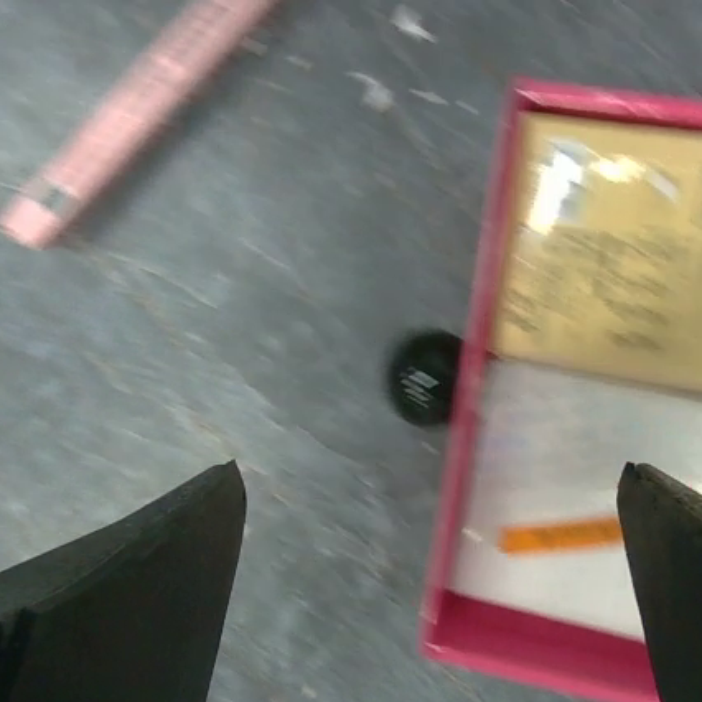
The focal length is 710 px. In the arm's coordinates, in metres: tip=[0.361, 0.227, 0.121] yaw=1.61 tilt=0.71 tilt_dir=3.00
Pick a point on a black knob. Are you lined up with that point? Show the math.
Black knob: at (422, 376)
Where the gripper would land, going straight down: (398, 410)
Error right in the image ≈ 0.006 m
Error up in the image ≈ 0.012 m
Image right, in the arm's axes = (cos(yaw), sin(yaw)) = (cos(1.61), sin(1.61)) = (-0.039, 0.999)
Image up, in the arm's axes = (-sin(yaw), cos(yaw)) = (-0.999, -0.039)
Move = error right × image right + error up × image up = 0.006 × (-0.039, 0.999) + 0.012 × (-0.999, -0.039) = (-0.012, 0.006) m
Target = tip + move = (0.361, 0.227) + (-0.012, 0.006) = (0.349, 0.233) m
Distance to move = √((-0.012)² + 0.006²) = 0.013 m
Lined up (within 0.02 m)? 0.013 < 0.02, so yes
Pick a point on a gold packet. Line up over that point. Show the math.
Gold packet: at (684, 254)
Where the gripper would land, going straight down: (398, 410)
Error right in the image ≈ 0.073 m
Error up in the image ≈ 0.046 m
Image right, in the arm's axes = (cos(yaw), sin(yaw)) = (cos(1.61), sin(1.61)) = (-0.039, 0.999)
Image up, in the arm's axes = (-sin(yaw), cos(yaw)) = (-0.999, -0.039)
Move = error right × image right + error up × image up = 0.073 × (-0.039, 0.999) + 0.046 × (-0.999, -0.039) = (-0.049, 0.071) m
Target = tip + move = (0.361, 0.227) + (-0.049, 0.071) = (0.312, 0.298) m
Distance to move = √((-0.049)² + 0.071²) = 0.086 m
Lined up to begin with (within 0.02 m)? 0.086 ≥ 0.02, so no
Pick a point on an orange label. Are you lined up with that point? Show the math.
Orange label: at (561, 534)
Where the gripper would land, going straight down: (398, 410)
Error right in the image ≈ 0.050 m
Error up in the image ≈ -0.040 m
Image right, in the arm's axes = (cos(yaw), sin(yaw)) = (cos(1.61), sin(1.61)) = (-0.039, 0.999)
Image up, in the arm's axes = (-sin(yaw), cos(yaw)) = (-0.999, -0.039)
Move = error right × image right + error up × image up = 0.050 × (-0.039, 0.999) + (-0.040) × (-0.999, -0.039) = (0.038, 0.052) m
Target = tip + move = (0.361, 0.227) + (0.038, 0.052) = (0.399, 0.279) m
Distance to move = √(0.038² + 0.052²) = 0.064 m
Lined up (within 0.02 m)? 0.064 ≥ 0.02, so no
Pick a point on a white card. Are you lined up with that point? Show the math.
White card: at (602, 447)
Where the gripper would land, going straight down: (398, 410)
Error right in the image ≈ 0.062 m
Error up in the image ≈ -0.011 m
Image right, in the arm's axes = (cos(yaw), sin(yaw)) = (cos(1.61), sin(1.61)) = (-0.039, 0.999)
Image up, in the arm's axes = (-sin(yaw), cos(yaw)) = (-0.999, -0.039)
Move = error right × image right + error up × image up = 0.062 × (-0.039, 0.999) + (-0.011) × (-0.999, -0.039) = (0.009, 0.062) m
Target = tip + move = (0.361, 0.227) + (0.009, 0.062) = (0.370, 0.289) m
Distance to move = √(0.009² + 0.062²) = 0.063 m
Lined up (within 0.02 m)? 0.063 ≥ 0.02, so no
